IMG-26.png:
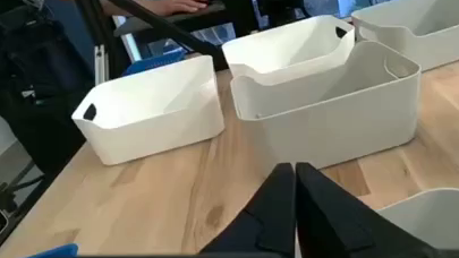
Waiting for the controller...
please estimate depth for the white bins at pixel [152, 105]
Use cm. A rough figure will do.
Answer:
60 cm.
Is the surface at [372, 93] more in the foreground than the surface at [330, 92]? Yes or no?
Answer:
Yes.
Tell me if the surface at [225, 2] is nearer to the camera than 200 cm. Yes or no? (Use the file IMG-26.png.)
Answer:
Yes.
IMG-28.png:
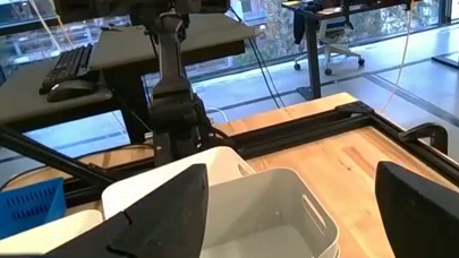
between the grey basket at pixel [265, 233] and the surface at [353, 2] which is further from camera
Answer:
The surface at [353, 2].
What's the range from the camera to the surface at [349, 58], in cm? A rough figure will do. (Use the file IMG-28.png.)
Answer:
361 cm.
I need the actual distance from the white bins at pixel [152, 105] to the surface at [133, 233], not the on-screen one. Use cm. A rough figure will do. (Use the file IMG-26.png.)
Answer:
27 cm.
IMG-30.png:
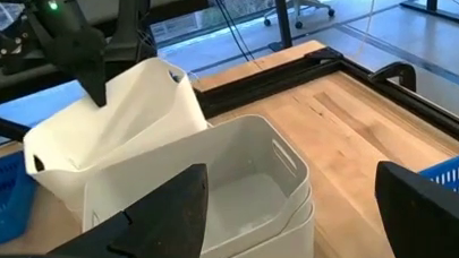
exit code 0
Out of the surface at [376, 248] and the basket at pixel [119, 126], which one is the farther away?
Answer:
The basket at pixel [119, 126].
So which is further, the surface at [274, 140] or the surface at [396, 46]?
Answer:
The surface at [396, 46].
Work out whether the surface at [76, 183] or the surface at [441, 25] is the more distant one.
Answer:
The surface at [441, 25].
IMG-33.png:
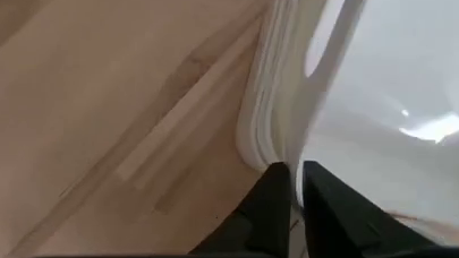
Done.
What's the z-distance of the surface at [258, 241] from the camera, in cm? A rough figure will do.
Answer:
6 cm.
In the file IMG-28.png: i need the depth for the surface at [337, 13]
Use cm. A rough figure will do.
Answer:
221 cm.
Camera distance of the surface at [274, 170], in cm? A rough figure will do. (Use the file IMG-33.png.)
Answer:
10 cm.
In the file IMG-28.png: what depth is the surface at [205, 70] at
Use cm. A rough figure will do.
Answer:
358 cm.
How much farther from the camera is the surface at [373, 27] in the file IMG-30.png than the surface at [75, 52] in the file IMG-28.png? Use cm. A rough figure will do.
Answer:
168 cm.
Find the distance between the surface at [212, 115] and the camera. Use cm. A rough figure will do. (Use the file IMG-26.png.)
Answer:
50 cm.
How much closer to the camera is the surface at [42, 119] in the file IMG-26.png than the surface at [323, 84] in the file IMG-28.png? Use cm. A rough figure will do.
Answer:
232 cm.
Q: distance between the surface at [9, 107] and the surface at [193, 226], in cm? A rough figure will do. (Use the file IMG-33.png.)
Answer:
12 cm.
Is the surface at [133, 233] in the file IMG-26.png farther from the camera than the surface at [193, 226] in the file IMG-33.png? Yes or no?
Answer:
Yes.
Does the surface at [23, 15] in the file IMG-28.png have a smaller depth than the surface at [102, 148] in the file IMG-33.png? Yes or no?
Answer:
No.
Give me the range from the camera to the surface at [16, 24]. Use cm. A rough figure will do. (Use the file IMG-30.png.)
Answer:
43 cm.
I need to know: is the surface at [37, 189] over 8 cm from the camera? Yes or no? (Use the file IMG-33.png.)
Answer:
Yes.
